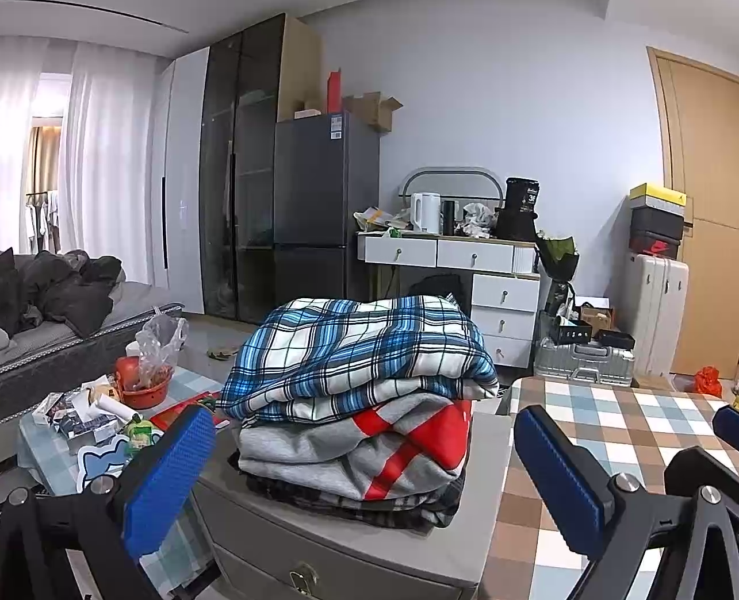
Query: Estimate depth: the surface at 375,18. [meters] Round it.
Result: 1.8
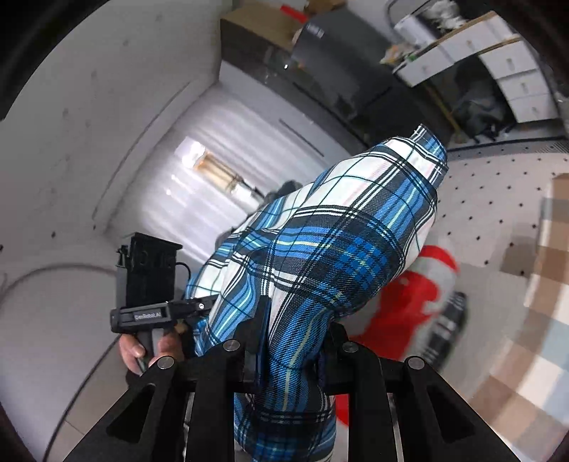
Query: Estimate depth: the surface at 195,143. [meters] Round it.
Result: 2.5
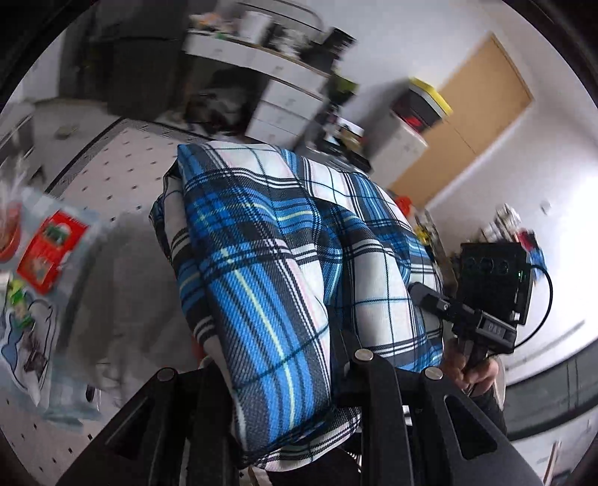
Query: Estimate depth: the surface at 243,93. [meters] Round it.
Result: 1.2
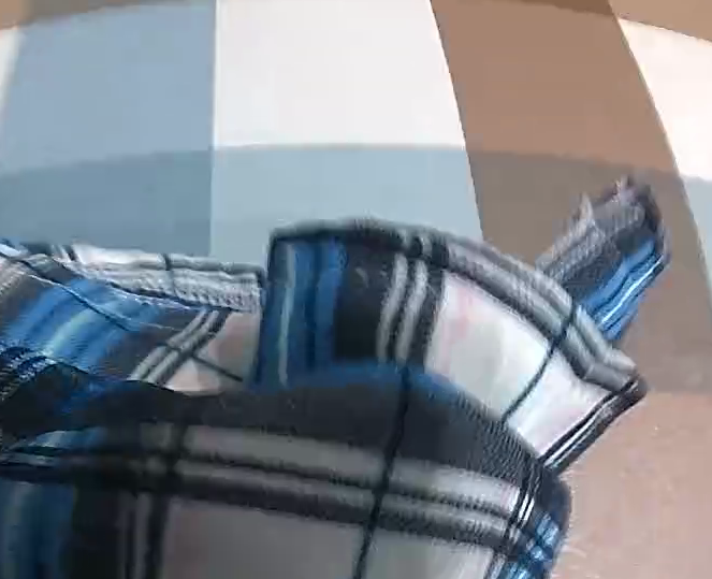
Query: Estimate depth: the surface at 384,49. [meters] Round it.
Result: 0.2
